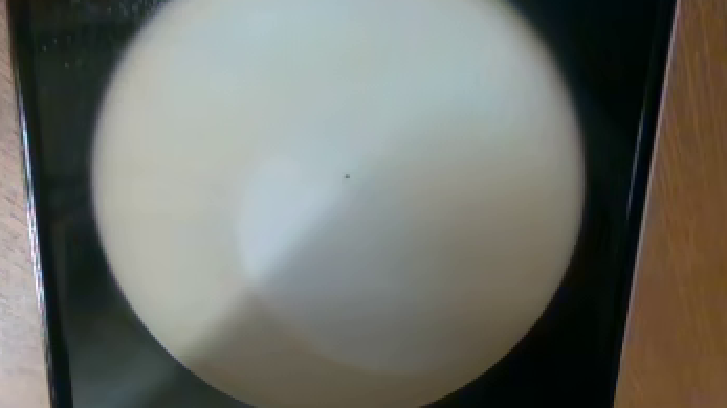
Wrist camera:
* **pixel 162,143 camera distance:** 7cm
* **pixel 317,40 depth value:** 7cm
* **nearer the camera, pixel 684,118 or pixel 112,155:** Pixel 112,155
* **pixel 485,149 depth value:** 8cm
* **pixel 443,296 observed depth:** 8cm
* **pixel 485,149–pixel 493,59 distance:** 1cm
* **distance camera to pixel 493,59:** 7cm
